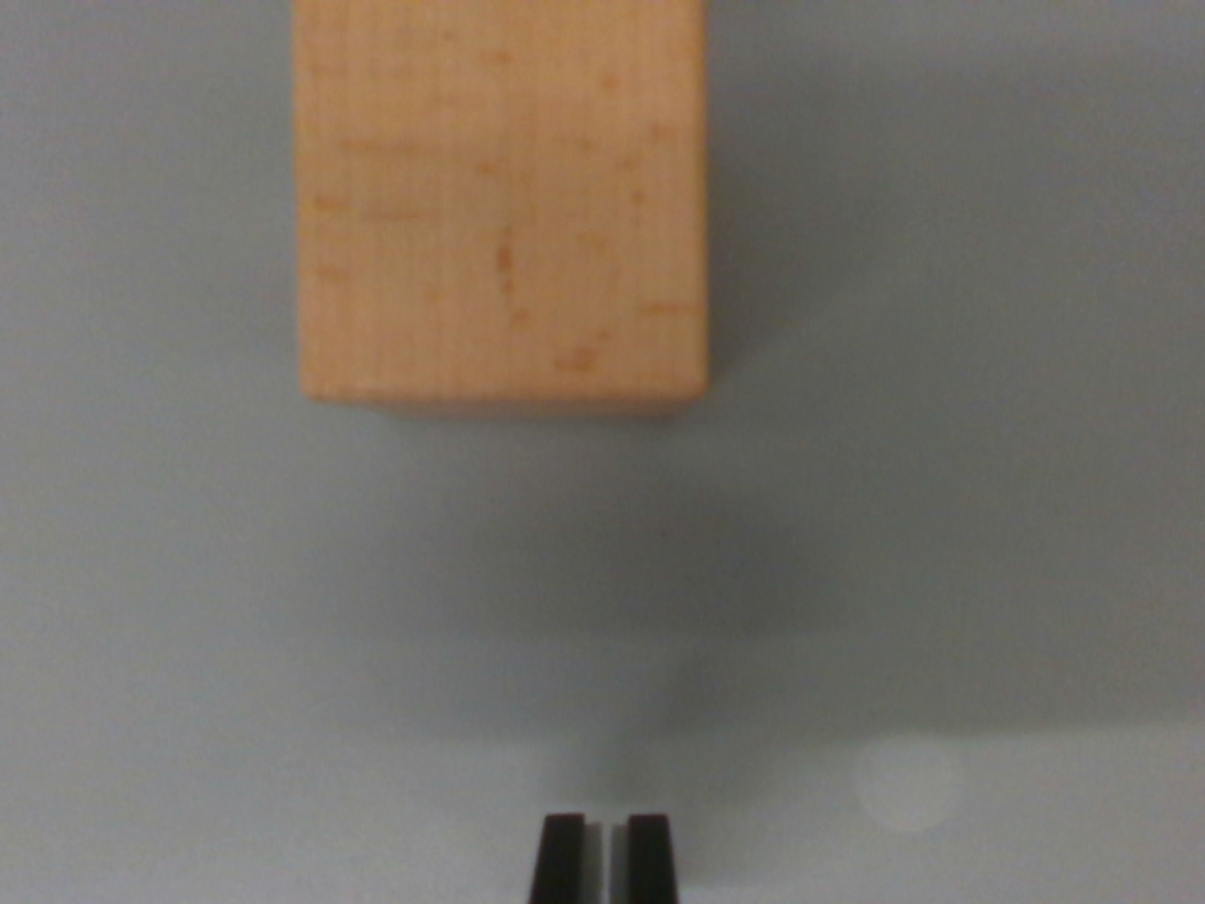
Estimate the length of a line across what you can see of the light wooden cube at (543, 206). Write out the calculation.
Physical span ≈ 4.3 cm
Opposite edges: (298, 206), (705, 206)
Span in pixels = 705 − 298 = 407 px
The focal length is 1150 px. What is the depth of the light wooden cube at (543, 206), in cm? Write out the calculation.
Depth = focal length × physical span / span in pixels = 1150 × 4.3 / 407 = 12.1 cm
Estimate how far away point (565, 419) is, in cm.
16.2
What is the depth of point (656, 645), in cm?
16.5
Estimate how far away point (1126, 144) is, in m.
0.17
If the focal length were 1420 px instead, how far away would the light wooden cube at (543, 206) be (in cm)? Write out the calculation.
Depth = focal length × physical span / span in pixels = 1420 × 4.3 / 407 = 15.0 cm
